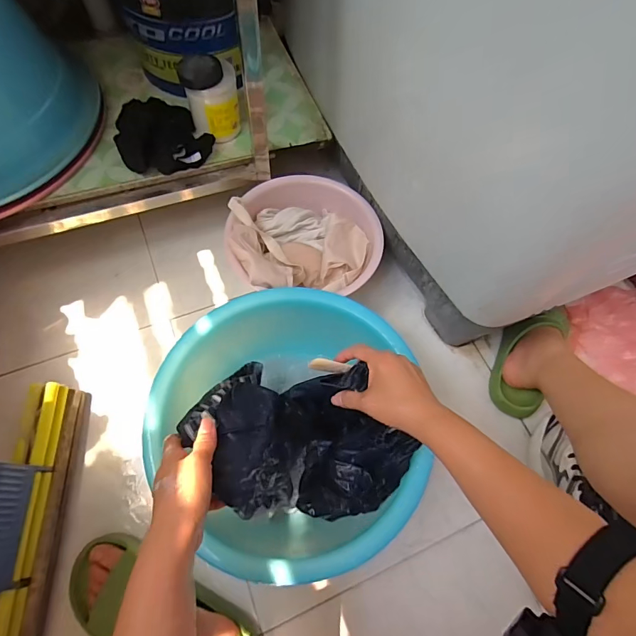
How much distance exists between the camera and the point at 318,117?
0.753 meters

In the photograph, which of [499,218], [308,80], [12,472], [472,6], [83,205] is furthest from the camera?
[308,80]

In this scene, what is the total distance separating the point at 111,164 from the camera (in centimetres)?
66.4

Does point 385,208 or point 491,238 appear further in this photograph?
point 385,208

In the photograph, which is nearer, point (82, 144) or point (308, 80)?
point (82, 144)

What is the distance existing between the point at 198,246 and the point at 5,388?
401 millimetres

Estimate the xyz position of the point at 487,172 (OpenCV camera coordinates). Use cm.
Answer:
(18.9, -16.2, 44.3)

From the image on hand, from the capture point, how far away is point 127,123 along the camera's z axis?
2.004 ft

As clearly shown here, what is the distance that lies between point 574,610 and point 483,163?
1.335 feet

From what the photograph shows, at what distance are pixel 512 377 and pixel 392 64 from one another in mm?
504

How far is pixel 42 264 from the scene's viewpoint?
0.766 meters

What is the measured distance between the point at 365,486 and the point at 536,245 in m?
0.371

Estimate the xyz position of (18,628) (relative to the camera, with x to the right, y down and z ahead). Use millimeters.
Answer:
(-368, 381, 489)

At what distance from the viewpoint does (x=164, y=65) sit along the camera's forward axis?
0.703 metres

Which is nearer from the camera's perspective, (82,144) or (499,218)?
(499,218)

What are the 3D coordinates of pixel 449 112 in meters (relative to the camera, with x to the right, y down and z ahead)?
(0.148, -0.231, 0.448)

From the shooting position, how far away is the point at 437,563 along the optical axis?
588mm

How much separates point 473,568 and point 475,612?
5.1cm

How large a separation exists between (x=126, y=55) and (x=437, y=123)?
2.263 feet

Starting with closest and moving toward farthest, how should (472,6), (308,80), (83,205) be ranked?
(472,6) < (83,205) < (308,80)

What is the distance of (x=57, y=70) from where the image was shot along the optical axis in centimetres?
64.3

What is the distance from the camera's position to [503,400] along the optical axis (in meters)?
0.667

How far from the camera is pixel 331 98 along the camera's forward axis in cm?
69.4
